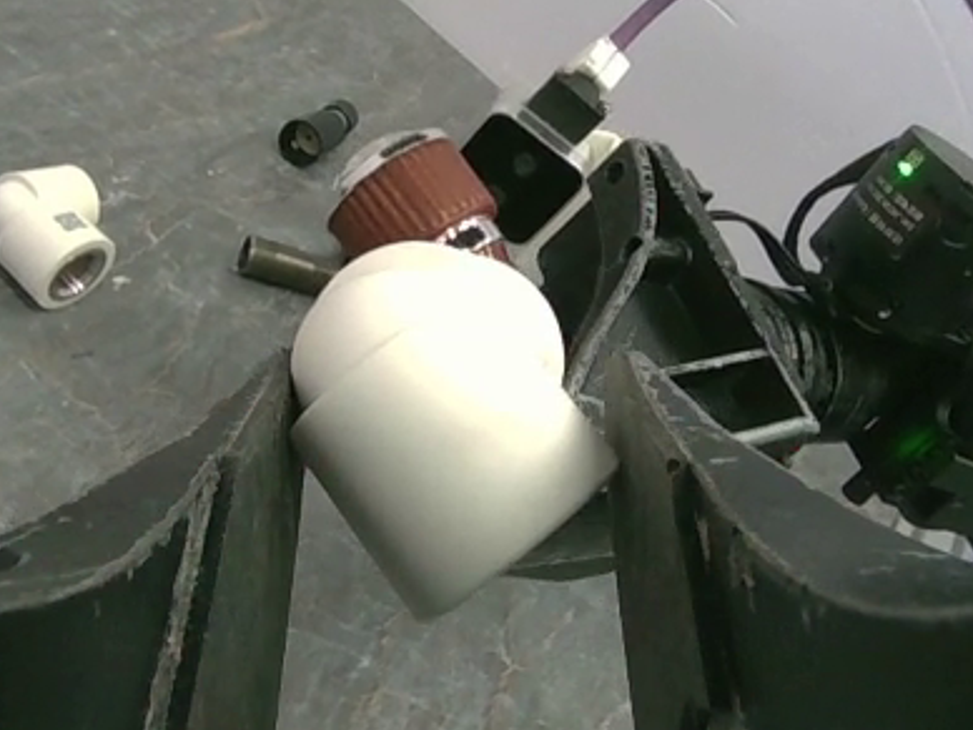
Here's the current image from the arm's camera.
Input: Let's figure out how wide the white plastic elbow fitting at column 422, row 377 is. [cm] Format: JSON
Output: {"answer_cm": 4.2}
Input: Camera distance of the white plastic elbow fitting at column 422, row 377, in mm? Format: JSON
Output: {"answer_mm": 130}
